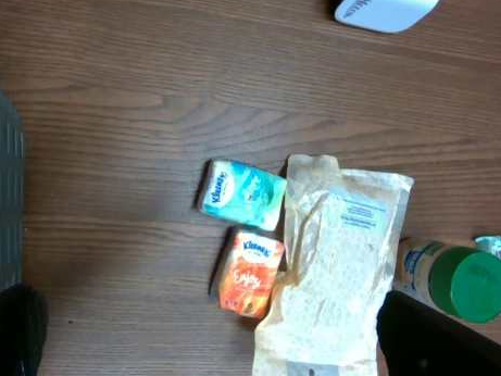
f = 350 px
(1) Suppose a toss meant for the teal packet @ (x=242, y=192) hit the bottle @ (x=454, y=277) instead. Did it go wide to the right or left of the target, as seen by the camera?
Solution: right
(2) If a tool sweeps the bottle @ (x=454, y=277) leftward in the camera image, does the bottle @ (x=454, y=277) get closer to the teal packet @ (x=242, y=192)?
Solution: yes
